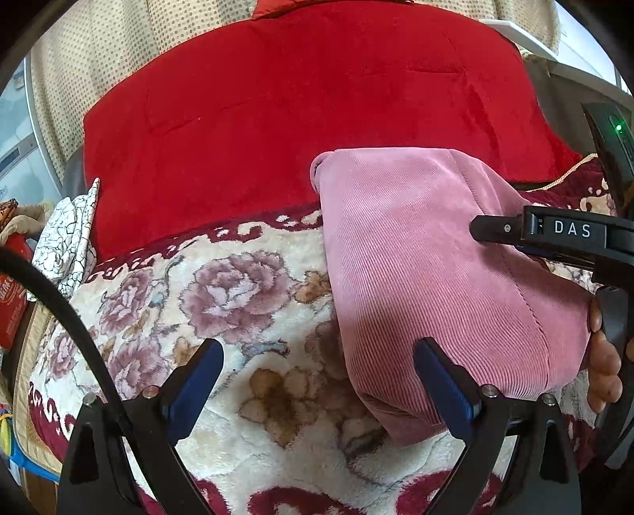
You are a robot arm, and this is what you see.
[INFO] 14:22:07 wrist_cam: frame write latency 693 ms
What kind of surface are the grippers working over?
A bed-like surface with a blanket
What's the spatial distance between the big red quilt at (301, 103) and the cream floral blanket at (222, 301), in centimetres? Format: JSON
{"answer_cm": 38.7}
Which sits in front relative to the camera, the pink corduroy garment at (428, 269) or the big red quilt at (301, 103)? Format: JSON
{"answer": "pink corduroy garment"}
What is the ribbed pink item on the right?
A folded piece of fabric, possibly a garment
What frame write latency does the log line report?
The log line reports a frame write latency of 693 ms.
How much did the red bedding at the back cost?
I can't tell its price from the photo.
Looking at this photo, what's the depth of the cream floral blanket at (222, 301), in centimetres? Format: JSON
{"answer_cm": 25.8}
